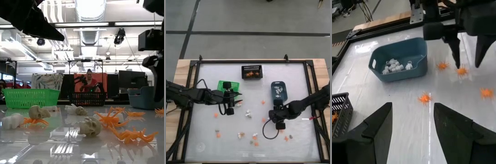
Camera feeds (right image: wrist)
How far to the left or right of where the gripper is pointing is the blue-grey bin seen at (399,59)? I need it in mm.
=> left 15mm
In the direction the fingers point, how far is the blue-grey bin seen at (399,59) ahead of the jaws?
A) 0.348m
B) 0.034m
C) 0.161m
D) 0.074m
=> A
